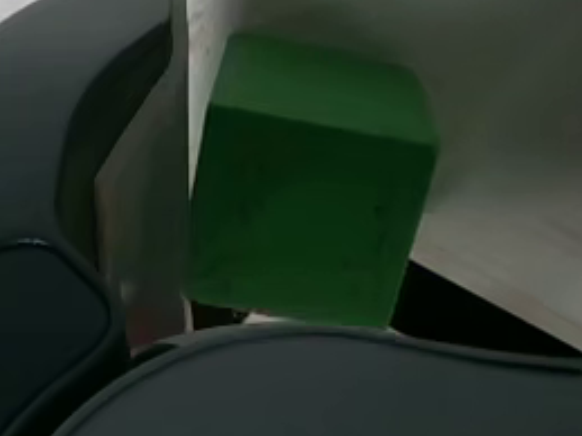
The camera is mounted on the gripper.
What's the 3D distance pixel [324, 284] to pixel [255, 1]? In mm, please.
59 mm
Depth estimate for pixel [255, 1], please. In mm, please.
178 mm
Is pixel [448, 207] at a shallower depth than pixel [324, 284]? True or false?
False
